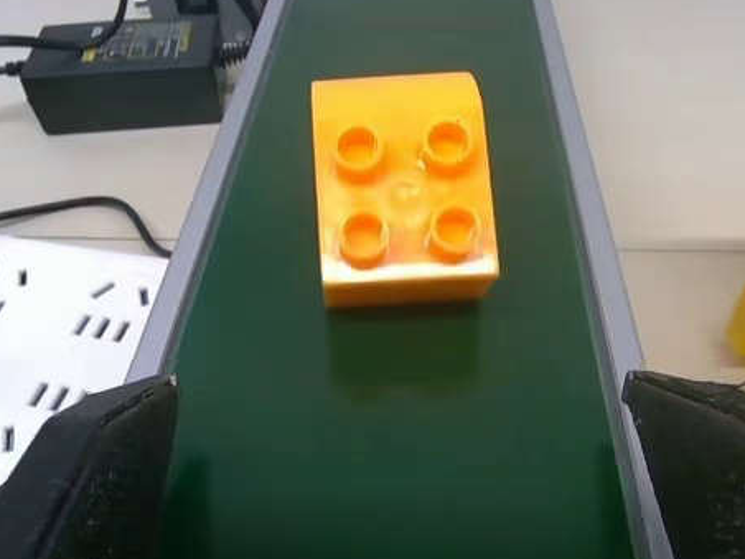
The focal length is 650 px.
Prompt: For the block at (404, 188), is its width over 0.6 in?
Response: yes

Prompt: Let me know the depth of the conveyor at (401, 480).
Response: approx. 4.1 in

